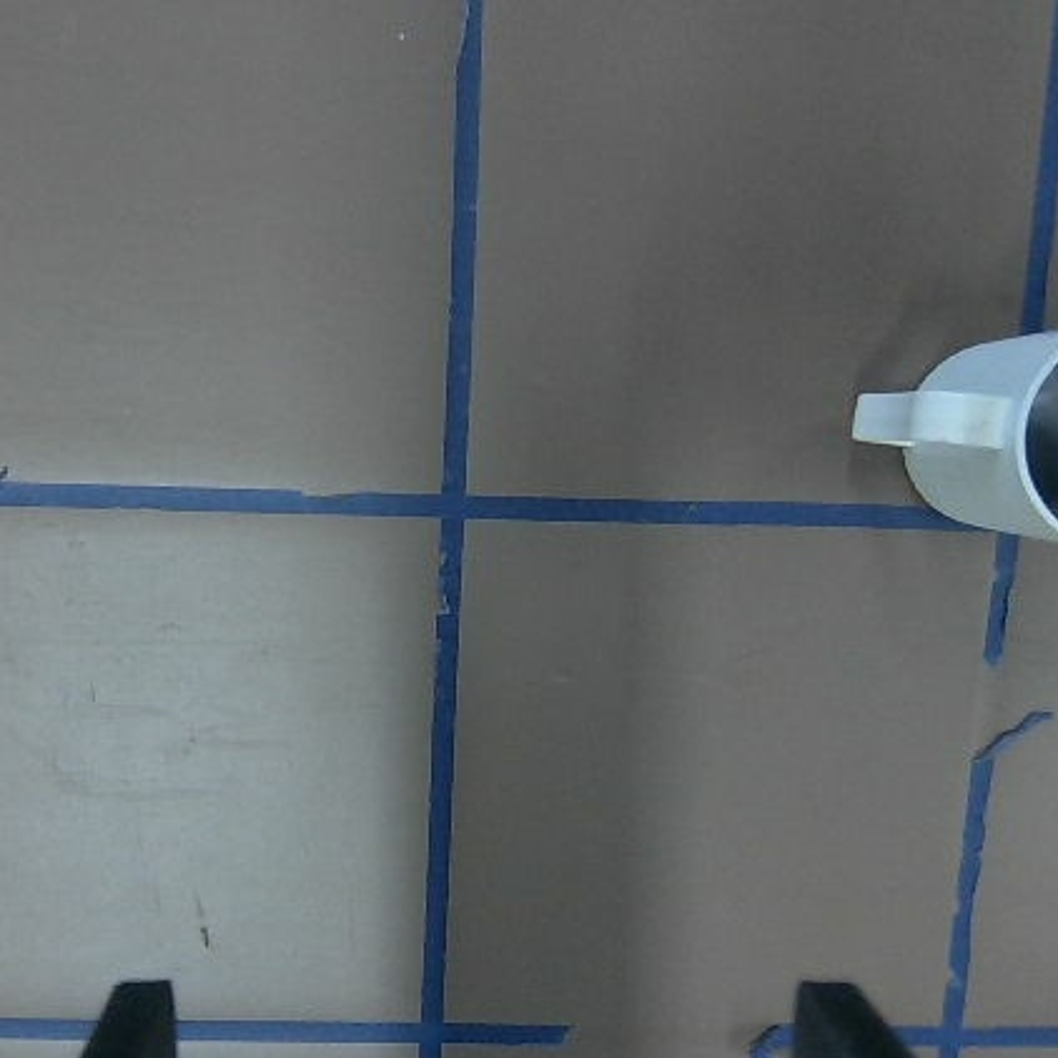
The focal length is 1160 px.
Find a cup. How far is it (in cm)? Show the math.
Location: (1019, 407)
Endpoints: (1017, 337), (1017, 532)
Span in the image = 532 - 337 = 195 px
Physical span: about 7.1 cm
Depth = focal length * physical span / span in the image = 1160 * 7.1 / 195 = 42.2 cm
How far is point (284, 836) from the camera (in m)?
0.512
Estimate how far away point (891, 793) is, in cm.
51.8
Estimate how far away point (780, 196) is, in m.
0.475
